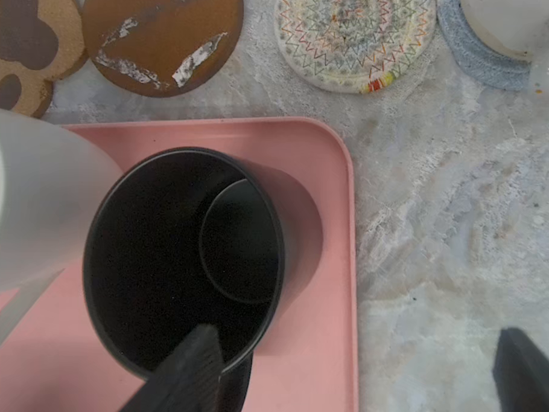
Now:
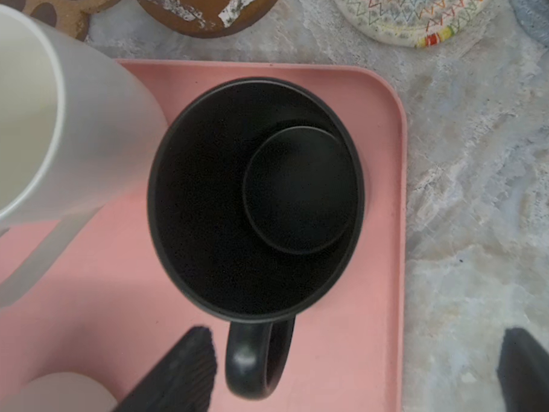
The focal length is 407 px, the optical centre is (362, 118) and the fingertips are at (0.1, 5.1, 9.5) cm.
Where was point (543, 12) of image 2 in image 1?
[478, 52]
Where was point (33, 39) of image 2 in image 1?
out of view
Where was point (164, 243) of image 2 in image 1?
[99, 311]
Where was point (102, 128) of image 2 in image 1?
[52, 197]
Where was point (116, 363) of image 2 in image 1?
out of view
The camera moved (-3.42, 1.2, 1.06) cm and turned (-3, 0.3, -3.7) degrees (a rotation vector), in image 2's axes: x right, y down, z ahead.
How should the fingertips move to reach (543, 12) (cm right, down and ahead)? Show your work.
Same point in image 1: (478, 52)
Lens distortion: small
Without the rotation = (478, 52) rotated by (3, -0.3, 3.7) degrees = (482, 38)
Disparity in x = 482 - 543 = -61 px
Pixels from centre = 482 - 362 = 120 px
Depth = (focal length × move right - pixels from centre × move ahead) / disparity = (407 × (-3.42) - 120 × 1.06) / (-61) = (-1391.94 - 127.2) / (-61) = -1519.14 / (-61) = 24.9 cm
Right of the camera ≈ 11.1 cm
Down from the camera ≈ -6.1 cm
Offset = (right, down, depth) - fingertips = (11.1, -6.1, 24.9) - (0.1, 5.1, 9.5) = (11.0, -11.2, 15.4) cm
Between the fingers? no
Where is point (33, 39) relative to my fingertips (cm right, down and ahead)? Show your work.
Same point in image 1: out of view, so can't triangulate
Depth by eye ≈ 17.4 cm
Right of the camera ≈ -14.0 cm
Down from the camera ≈ -3.2 cm
Offset = (right, down, depth) - fingertips = (-14.0, -3.2, 17.4) - (0.1, 5.1, 9.5) = (-14.1, -8.3, 7.9) cm
Between the fingers? no
